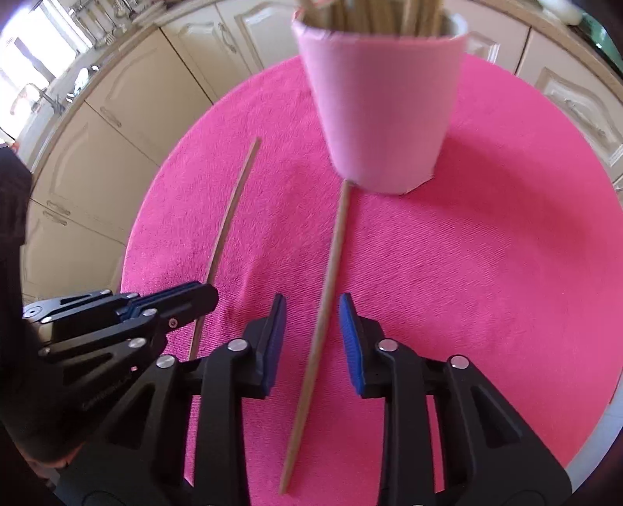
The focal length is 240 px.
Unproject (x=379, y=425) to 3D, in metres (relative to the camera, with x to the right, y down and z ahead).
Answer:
(0.039, 0.109, 0.105)

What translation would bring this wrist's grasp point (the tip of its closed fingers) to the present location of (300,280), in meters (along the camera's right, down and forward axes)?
(-0.009, -0.012, 0.014)

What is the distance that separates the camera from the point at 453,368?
0.196ft

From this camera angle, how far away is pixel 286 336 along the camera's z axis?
13.3cm

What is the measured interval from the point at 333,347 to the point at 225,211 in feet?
0.398

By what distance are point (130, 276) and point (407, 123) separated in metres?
0.244

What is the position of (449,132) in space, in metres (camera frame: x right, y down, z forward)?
(0.109, -0.085, 0.155)

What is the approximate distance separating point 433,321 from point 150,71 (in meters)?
1.169

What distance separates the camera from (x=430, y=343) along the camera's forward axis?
0.116 metres

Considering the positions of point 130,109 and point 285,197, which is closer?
point 285,197

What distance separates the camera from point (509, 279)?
0.115 m

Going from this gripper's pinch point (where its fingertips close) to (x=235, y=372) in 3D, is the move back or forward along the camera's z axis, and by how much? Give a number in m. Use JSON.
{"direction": "back", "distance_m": 0.064}

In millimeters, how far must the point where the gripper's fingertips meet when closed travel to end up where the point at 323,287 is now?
13

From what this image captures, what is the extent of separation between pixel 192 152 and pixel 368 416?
261 millimetres

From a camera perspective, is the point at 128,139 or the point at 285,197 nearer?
the point at 285,197

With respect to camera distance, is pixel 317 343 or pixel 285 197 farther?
pixel 285 197

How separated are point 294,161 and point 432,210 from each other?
103 mm

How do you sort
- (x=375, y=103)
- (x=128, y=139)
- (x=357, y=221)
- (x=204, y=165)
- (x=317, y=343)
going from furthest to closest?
(x=128, y=139) > (x=204, y=165) > (x=357, y=221) > (x=317, y=343) > (x=375, y=103)

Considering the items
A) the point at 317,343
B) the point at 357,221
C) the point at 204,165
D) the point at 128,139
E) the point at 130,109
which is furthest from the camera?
the point at 128,139

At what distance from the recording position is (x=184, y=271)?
0.532 ft

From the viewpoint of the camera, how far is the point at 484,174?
139 millimetres

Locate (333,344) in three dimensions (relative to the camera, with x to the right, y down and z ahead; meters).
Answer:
(0.011, 0.060, 0.128)

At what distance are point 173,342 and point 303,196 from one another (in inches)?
5.71

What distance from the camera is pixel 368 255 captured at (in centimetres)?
14.0

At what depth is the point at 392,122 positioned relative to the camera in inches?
3.61

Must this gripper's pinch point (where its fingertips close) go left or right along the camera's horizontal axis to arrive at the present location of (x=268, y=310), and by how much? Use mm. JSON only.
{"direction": "left", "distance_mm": 28}

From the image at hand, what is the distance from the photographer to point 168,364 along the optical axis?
6.2 cm
